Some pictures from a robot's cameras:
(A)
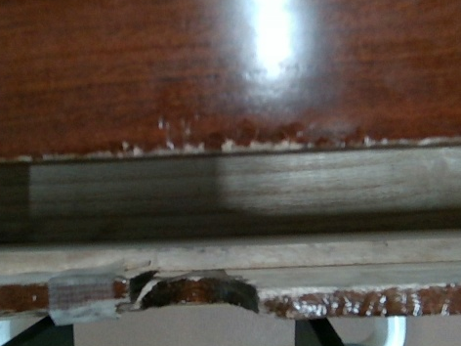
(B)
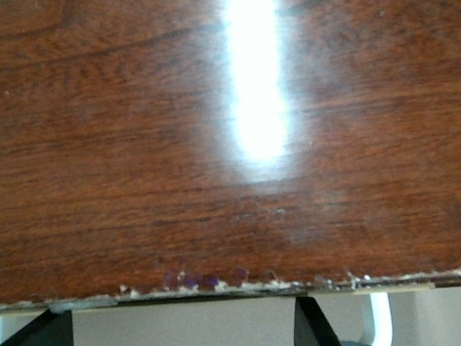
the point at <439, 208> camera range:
11.6 cm
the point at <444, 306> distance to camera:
31.1 cm
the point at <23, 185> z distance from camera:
11.3 cm
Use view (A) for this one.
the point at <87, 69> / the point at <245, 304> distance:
7.8 cm
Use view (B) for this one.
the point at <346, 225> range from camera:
11.4 cm
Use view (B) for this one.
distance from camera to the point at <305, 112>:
12.4 cm
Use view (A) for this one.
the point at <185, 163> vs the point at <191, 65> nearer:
the point at <191, 65>
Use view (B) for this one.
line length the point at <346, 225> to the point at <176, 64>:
7.5 cm
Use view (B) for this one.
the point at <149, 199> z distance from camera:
11.4 cm
